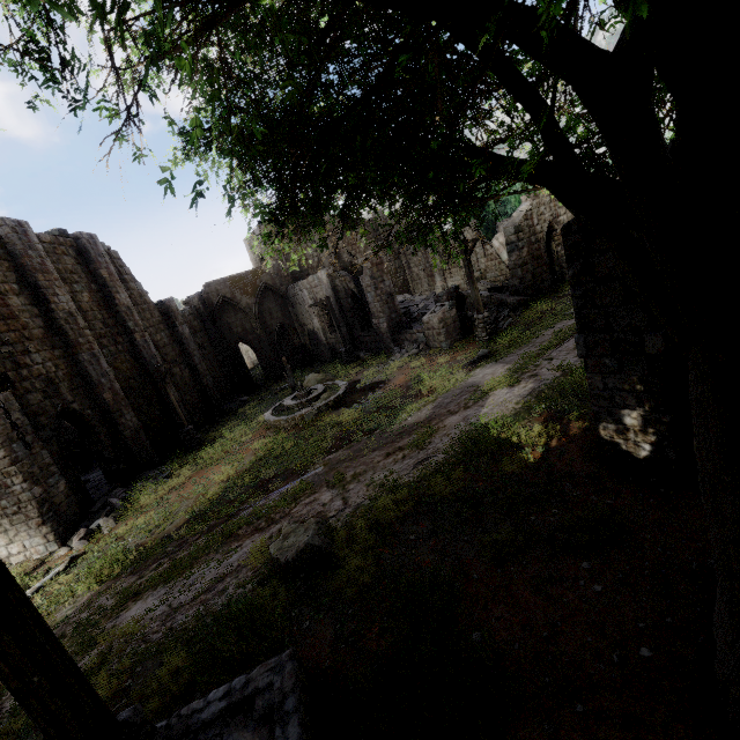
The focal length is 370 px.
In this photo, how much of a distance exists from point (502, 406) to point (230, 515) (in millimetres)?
8434

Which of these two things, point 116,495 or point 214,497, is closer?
point 214,497

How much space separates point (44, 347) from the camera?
15.3 meters

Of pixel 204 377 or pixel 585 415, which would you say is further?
pixel 204 377

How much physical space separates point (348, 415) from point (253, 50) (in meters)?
11.7

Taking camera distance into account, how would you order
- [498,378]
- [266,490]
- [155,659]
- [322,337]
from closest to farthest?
1. [155,659]
2. [266,490]
3. [498,378]
4. [322,337]

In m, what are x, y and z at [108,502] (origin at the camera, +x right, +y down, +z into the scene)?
(-10.26, 5.19, 14.50)

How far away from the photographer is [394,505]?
8.38 m

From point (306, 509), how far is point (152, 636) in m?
3.85

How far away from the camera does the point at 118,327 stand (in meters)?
20.1

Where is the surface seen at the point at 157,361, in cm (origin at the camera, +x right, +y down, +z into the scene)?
(-1253, -51, 2186)

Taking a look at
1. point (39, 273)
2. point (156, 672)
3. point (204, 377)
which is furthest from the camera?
point (204, 377)

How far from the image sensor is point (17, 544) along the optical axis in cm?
1327

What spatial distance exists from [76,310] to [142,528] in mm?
11301

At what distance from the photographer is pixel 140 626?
748 cm

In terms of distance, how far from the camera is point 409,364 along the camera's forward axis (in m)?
17.9

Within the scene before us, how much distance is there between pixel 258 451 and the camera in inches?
583

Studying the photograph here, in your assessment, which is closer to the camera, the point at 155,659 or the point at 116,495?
the point at 155,659

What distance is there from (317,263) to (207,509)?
28.9m

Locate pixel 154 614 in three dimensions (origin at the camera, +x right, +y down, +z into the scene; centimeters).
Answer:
(-454, 515, 779)

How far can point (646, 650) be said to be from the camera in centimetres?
427

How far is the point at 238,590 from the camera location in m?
7.61

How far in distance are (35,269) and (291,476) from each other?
1448 centimetres
